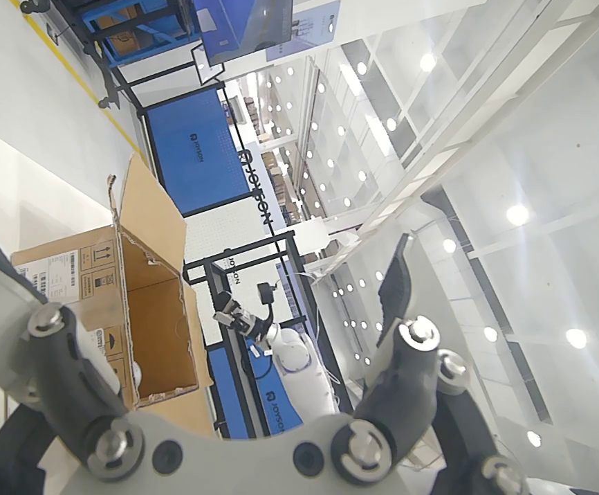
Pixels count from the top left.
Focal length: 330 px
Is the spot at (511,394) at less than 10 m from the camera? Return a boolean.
True
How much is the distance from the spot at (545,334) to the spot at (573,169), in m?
3.36 m
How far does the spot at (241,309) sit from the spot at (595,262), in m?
7.12 m
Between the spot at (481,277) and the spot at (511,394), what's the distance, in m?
2.67 m
